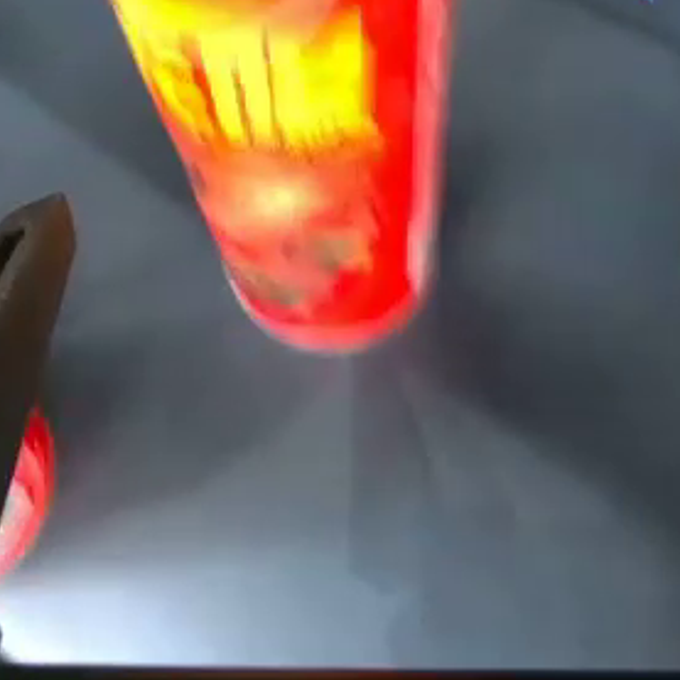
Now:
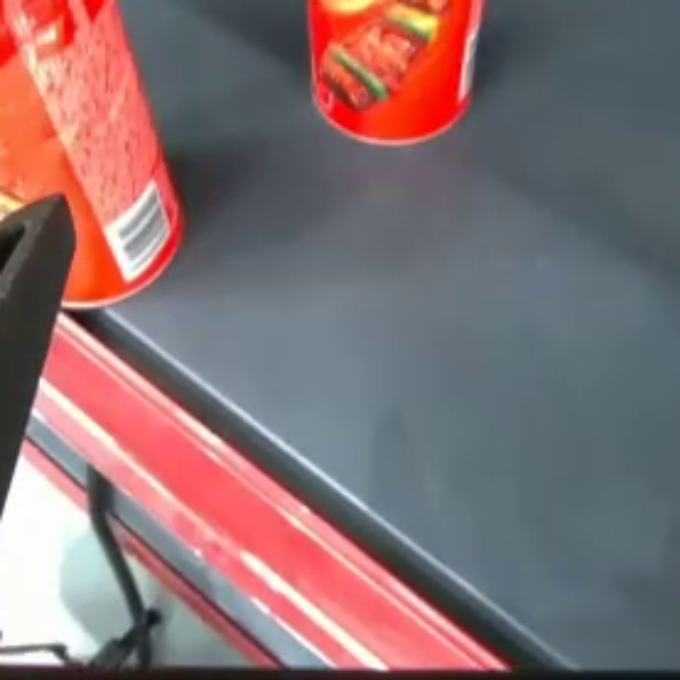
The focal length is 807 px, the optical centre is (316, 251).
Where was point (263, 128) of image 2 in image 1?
[161, 320]
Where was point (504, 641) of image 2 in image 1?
out of view
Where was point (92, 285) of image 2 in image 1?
out of view
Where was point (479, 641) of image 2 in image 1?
out of view
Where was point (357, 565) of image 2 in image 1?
out of view
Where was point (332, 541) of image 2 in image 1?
out of view
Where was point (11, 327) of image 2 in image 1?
on the gripper
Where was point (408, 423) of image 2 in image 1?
out of view
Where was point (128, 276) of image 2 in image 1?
out of view
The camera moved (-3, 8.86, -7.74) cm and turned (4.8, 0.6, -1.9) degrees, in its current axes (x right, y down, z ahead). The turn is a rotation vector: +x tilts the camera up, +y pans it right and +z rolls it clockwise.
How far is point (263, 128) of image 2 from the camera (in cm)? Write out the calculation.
In image 1: (161, 320)
Lens distortion: small
Without the rotation = (161, 320) rotated by (-4.8, -0.6, 1.9) degrees = (147, 384)
Shift in y = 384 − 128 = 256 px
Pixels from centre = 384 − 251 = 133 px
Depth = (focal length × move down − pixels from centre × move ahead) ÷ shift = (807 × 8.86 − 133 × (-7.74)) ÷ 256 = (7150.02 − (-1029.42)) ÷ 256 = 8179.44 ÷ 256 = 32.0 cm
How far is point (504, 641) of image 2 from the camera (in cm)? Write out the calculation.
In image 1: out of view, so can't triangulate
Estimated depth ≈ 21.3 cm
